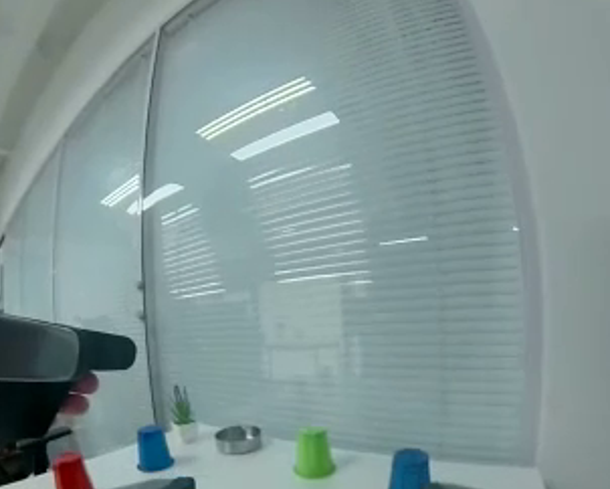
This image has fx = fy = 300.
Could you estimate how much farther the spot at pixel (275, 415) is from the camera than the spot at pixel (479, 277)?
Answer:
14.0 cm
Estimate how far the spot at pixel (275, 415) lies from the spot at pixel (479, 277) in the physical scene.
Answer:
53.5 cm
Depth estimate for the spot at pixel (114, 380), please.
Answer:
101.3 cm
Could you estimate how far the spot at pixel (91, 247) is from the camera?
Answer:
123.0 cm
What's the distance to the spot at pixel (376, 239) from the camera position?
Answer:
60.9 cm
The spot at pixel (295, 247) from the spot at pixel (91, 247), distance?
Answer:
106.9 cm
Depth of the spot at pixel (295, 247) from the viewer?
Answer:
69.6 cm
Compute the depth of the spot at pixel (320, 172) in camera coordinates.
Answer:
70.0 cm
